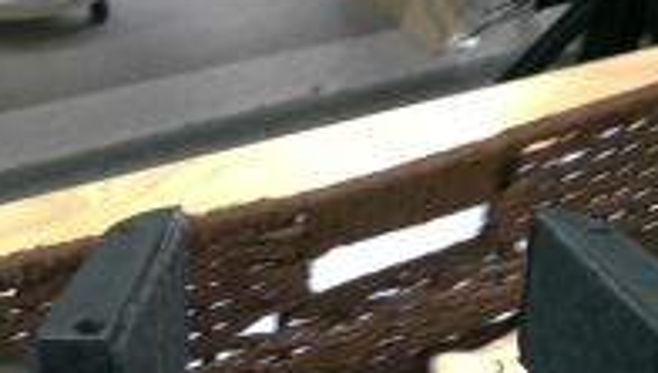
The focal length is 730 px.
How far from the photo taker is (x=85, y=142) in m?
1.48

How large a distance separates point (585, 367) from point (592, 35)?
5.038 ft

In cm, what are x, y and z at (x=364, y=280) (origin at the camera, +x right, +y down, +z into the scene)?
(1.3, 3.6, 27.6)

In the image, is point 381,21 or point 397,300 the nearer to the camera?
point 397,300

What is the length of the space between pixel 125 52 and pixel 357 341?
1.61 meters

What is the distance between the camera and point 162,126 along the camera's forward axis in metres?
1.53

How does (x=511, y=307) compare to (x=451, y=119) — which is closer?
(x=511, y=307)

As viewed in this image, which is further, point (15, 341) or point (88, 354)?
point (15, 341)

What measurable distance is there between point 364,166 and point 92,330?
0.38 metres

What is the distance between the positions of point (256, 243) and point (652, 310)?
0.575 ft

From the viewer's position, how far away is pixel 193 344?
0.25 metres

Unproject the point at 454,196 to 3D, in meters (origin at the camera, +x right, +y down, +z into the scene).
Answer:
(0.046, 0.004, 0.273)

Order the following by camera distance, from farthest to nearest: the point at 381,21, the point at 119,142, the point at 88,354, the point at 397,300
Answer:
the point at 381,21 → the point at 119,142 → the point at 397,300 → the point at 88,354

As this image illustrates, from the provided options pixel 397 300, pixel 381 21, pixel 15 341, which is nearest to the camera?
pixel 15 341

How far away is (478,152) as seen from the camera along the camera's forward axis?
0.881ft

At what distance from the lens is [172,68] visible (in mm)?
1705

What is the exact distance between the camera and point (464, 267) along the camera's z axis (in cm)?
29.8

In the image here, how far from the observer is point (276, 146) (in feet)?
1.52

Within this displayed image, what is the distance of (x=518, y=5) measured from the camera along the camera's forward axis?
1.89 metres

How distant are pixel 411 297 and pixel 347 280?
1.19 inches

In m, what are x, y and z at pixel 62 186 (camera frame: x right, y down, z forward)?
(-0.515, 0.000, 1.374)

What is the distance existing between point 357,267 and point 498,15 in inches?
67.20

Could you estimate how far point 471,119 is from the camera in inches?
19.66
